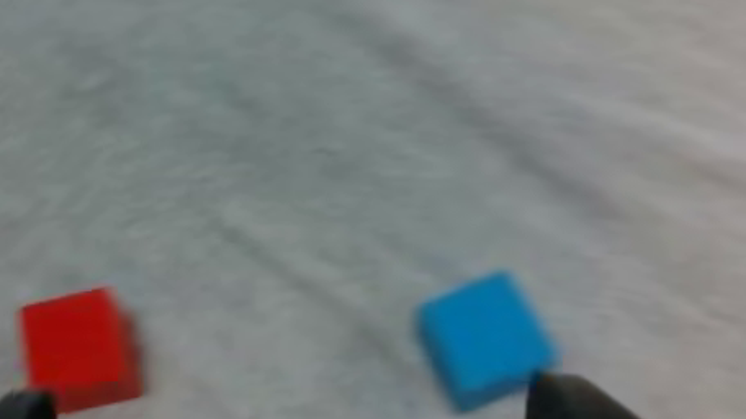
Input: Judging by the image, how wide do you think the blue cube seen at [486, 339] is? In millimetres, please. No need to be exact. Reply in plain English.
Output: Edge to edge, the blue cube seen at [486, 339] spans 43 millimetres.
